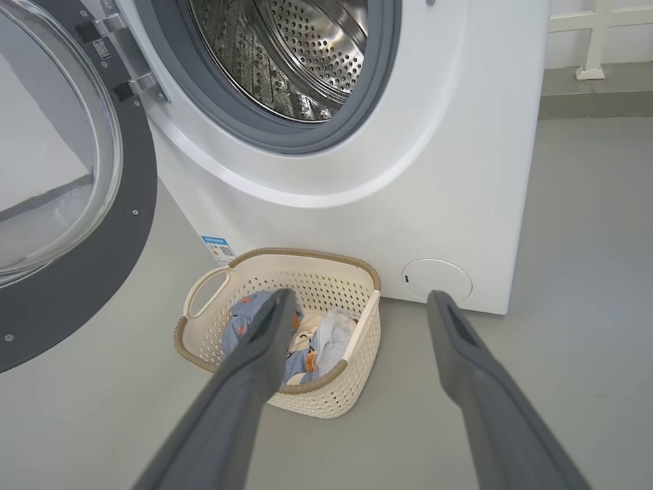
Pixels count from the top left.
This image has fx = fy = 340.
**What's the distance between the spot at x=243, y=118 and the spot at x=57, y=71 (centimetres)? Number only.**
20.8

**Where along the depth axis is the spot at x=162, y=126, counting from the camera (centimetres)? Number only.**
51.0

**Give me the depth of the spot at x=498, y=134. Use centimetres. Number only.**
31.0

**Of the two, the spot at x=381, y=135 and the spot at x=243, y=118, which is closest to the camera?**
spot at x=381, y=135

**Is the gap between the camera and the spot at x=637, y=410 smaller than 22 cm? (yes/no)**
No.

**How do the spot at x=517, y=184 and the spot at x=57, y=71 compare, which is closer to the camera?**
spot at x=517, y=184

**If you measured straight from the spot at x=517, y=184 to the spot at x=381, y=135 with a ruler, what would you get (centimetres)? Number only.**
15.5

